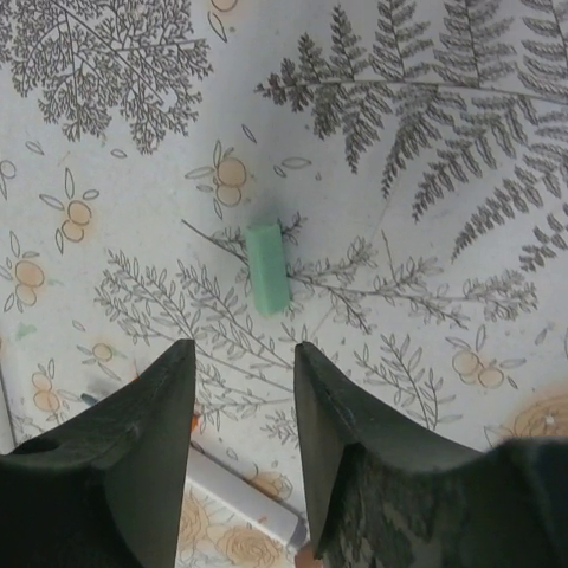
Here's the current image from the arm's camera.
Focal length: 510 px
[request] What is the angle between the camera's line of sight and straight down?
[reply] approximately 23°
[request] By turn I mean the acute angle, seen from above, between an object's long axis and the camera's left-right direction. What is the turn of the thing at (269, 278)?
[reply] approximately 84°
